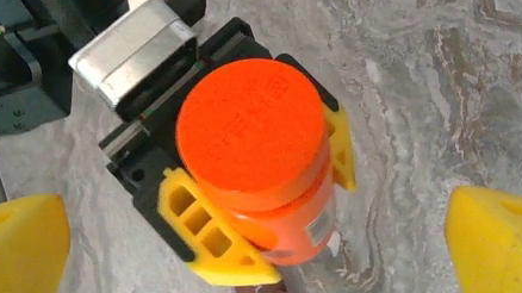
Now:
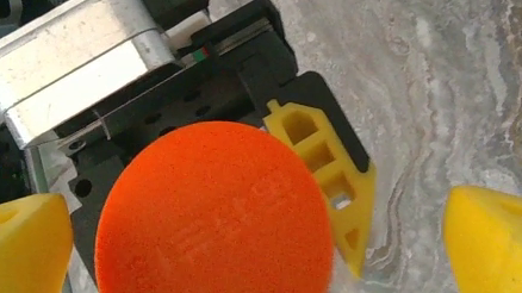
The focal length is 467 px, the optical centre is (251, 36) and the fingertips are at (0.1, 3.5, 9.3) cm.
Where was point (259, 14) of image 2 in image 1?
[235, 29]
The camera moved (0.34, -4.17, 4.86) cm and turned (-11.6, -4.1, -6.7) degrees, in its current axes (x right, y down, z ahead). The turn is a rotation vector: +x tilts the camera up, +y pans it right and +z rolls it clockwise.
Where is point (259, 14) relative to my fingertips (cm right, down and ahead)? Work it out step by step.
Same point in image 1: (235, 29)
Lens distortion: small
With the camera's turn undone = (235, 29) rotated by (11.6, 4.1, 6.7) degrees = (275, -67)
Shift in y = -67 - 14 = -81 px
Pixels from centre = -67 - 36 = -103 px
Depth = (focal length × move down - pixels from centre × move ahead) / shift = (467 × (-4.17) - (-103) × 4.86) / (-81) = (-1947.39 - (-500.58)) / (-81) = -1446.81 / (-81) = 17.9 cm
Right of the camera = (x - centre x) × depth / focal length = (259 - 251) × 17.9 / 467 = 0.3 cm
Down from the camera = (y - centre y) × depth / focal length = (14 - 36) × 17.9 / 467 = -0.8 cm
From the fingertips = (right, down, depth) - fingertips = (0.3, -0.8, 17.9) - (0.1, 3.5, 9.3) = (0.2, -4.3, 8.6) cm
Between the fingers? no
